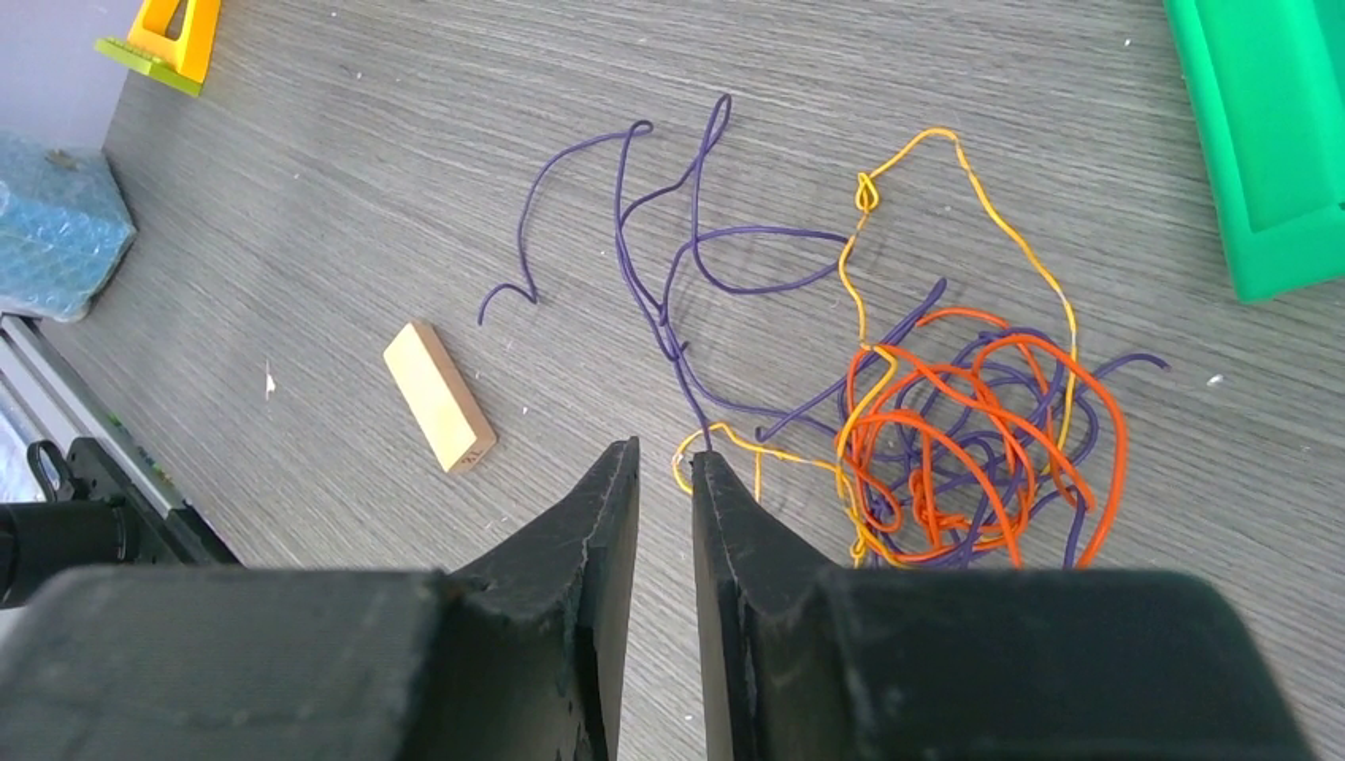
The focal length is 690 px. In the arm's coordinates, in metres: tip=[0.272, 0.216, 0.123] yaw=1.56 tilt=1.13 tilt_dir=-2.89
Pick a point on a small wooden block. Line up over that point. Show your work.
Small wooden block: pixel (427, 376)
Where the gripper would land: (815, 478)
Error right in the image ~ -0.180 m
Error up in the image ~ 0.050 m
Image right, in the arm's axes = (cos(yaw), sin(yaw)) = (cos(1.56), sin(1.56)) = (0.011, 1.000)
Image up, in the arm's axes = (-sin(yaw), cos(yaw)) = (-1.000, 0.011)
Move = error right * image right + error up * image up = -0.180 * (0.011, 1.000) + 0.050 * (-1.000, 0.011) = (-0.052, -0.179) m
Goal = tip + move = (0.272, 0.216) + (-0.052, -0.179) = (0.220, 0.037) m
Length of the move = sqrt((-0.052)**2 + (-0.179)**2) = 0.186 m
Lined up to begin with (within 0.02 m)? 0.186 >= 0.02, so no
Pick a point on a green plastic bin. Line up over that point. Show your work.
Green plastic bin: pixel (1258, 46)
Where the gripper would land: (815, 478)
Error right in the image ~ 0.127 m
Error up in the image ~ 0.099 m
Image right, in the arm's axes = (cos(yaw), sin(yaw)) = (cos(1.56), sin(1.56)) = (0.011, 1.000)
Image up, in the arm's axes = (-sin(yaw), cos(yaw)) = (-1.000, 0.011)
Move = error right * image right + error up * image up = 0.127 * (0.011, 1.000) + 0.099 * (-1.000, 0.011) = (-0.098, 0.128) m
Goal = tip + move = (0.272, 0.216) + (-0.098, 0.128) = (0.174, 0.344) m
Length of the move = sqrt((-0.098)**2 + 0.128**2) = 0.161 m
Lined up to begin with (within 0.02 m)? 0.161 >= 0.02, so no
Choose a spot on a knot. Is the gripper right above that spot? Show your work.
Knot: pixel (866, 197)
Where the gripper would land: (815, 478)
Error right in the image ~ 0.025 m
Error up in the image ~ 0.099 m
Image right, in the arm's axes = (cos(yaw), sin(yaw)) = (cos(1.56), sin(1.56)) = (0.011, 1.000)
Image up, in the arm's axes = (-sin(yaw), cos(yaw)) = (-1.000, 0.011)
Move = error right * image right + error up * image up = 0.025 * (0.011, 1.000) + 0.099 * (-1.000, 0.011) = (-0.099, 0.026) m
Goal = tip + move = (0.272, 0.216) + (-0.099, 0.026) = (0.173, 0.242) m
Length of the move = sqrt((-0.099)**2 + 0.026**2) = 0.102 m
Lined up (within 0.02 m)? 0.102 >= 0.02, so no
